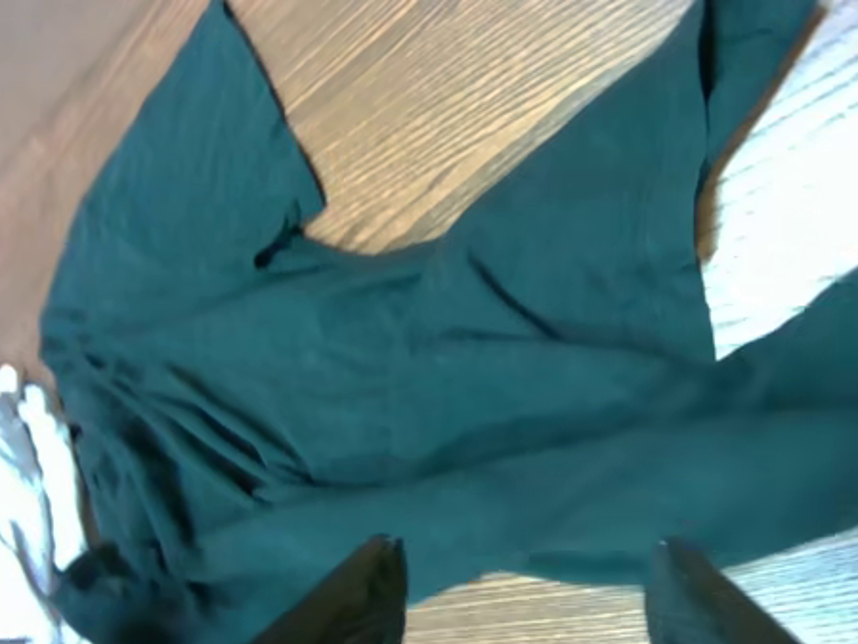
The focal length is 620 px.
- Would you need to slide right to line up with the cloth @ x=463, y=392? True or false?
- False.
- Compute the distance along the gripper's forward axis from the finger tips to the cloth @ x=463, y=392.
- 23.3 cm.
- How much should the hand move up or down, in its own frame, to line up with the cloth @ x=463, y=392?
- Down: 10.0 cm.
